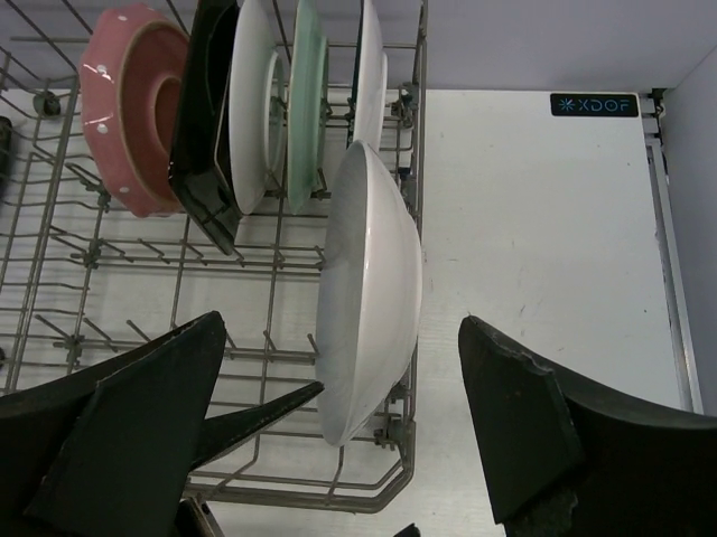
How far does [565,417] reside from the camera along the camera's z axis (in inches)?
2.97

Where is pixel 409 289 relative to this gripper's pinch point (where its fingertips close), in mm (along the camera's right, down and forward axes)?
(30, -10, 58)

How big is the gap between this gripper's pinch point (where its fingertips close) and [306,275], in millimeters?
377

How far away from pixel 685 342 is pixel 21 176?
85.4cm

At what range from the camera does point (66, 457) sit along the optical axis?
0.068m

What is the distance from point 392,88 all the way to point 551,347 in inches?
14.51

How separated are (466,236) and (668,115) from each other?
324 mm

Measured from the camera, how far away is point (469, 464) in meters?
0.471

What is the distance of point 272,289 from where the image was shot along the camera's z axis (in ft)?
1.699

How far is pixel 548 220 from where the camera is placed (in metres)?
0.533

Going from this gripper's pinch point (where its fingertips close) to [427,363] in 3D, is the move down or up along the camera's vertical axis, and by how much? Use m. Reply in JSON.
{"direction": "down", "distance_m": 0.083}

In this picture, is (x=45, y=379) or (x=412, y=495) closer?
(x=412, y=495)

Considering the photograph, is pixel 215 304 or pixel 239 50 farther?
pixel 215 304

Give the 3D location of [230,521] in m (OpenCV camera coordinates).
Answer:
(-0.138, 0.266, 0.467)

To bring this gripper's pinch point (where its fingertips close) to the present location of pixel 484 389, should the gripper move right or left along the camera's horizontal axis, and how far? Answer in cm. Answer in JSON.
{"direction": "right", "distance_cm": 4.1}

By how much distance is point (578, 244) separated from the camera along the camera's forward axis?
0.525 m

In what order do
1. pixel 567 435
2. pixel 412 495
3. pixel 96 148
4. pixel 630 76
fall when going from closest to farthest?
pixel 567 435
pixel 96 148
pixel 412 495
pixel 630 76

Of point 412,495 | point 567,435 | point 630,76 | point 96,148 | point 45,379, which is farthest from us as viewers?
point 630,76

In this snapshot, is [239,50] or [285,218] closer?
[239,50]

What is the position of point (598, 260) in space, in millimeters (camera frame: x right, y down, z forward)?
(286, -18, 519)

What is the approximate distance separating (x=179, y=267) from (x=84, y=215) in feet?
0.497

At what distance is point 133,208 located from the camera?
401 millimetres

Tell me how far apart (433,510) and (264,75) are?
0.459m

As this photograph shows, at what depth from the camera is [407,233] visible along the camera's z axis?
212mm

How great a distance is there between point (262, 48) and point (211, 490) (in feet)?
1.202

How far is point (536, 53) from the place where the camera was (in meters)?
0.521

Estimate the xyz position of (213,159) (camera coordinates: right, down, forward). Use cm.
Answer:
(-11.3, -9.0, 34.1)
